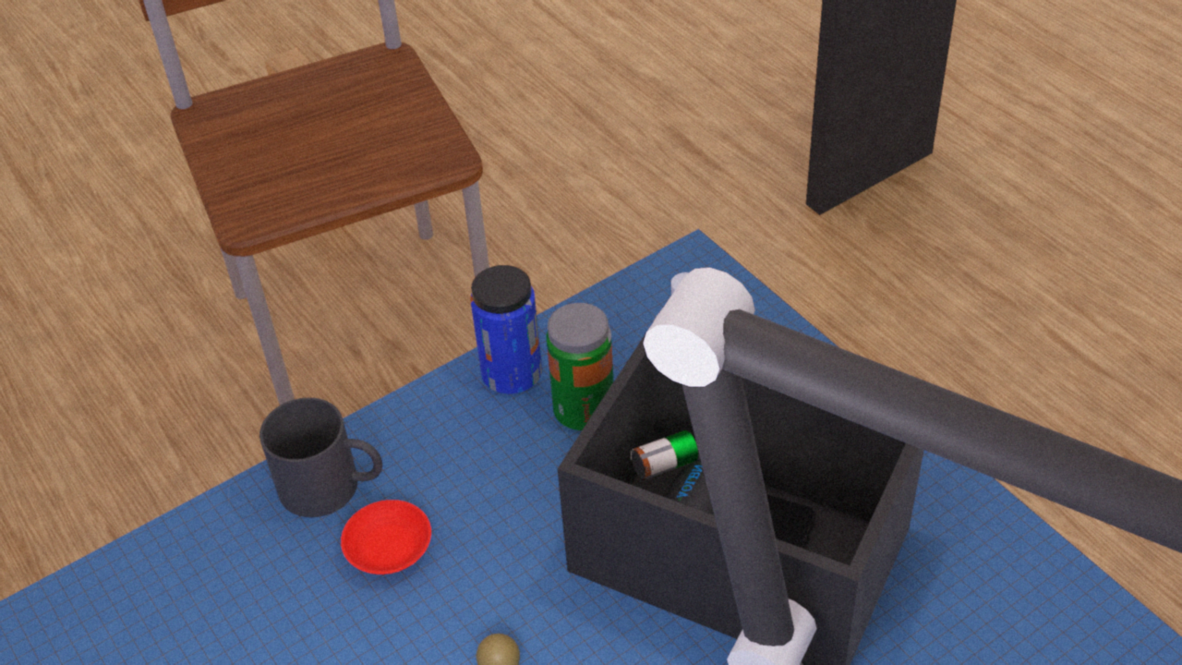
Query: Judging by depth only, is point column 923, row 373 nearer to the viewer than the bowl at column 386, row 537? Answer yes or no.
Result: No
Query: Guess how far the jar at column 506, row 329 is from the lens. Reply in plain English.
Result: Roughly 1.60 meters from the viewpoint.
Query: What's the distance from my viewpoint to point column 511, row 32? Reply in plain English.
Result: About 3.41 meters.
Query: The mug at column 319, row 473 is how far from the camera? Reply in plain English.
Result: Somewhere near 1.52 meters.
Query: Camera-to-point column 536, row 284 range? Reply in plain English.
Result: Close to 2.82 meters.
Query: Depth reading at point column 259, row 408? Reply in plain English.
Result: Estimated at 2.63 meters.
